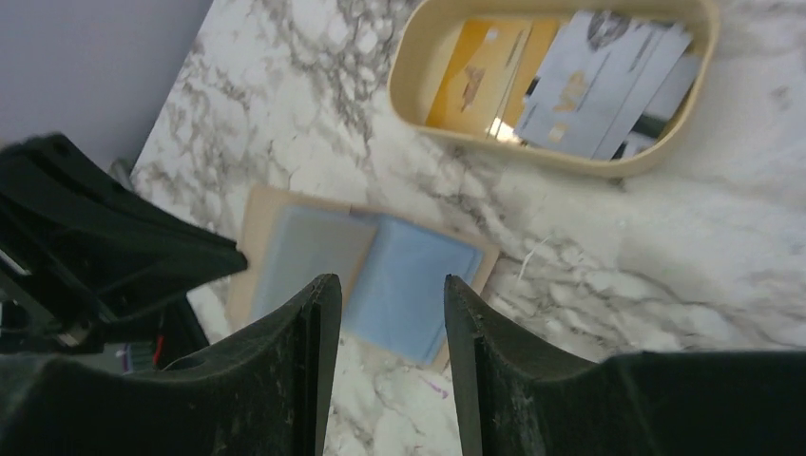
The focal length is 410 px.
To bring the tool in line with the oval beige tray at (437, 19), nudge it right.
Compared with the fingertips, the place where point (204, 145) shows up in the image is higher.
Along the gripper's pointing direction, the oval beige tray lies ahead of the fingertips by 230 millimeters.
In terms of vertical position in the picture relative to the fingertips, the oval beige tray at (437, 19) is further up.
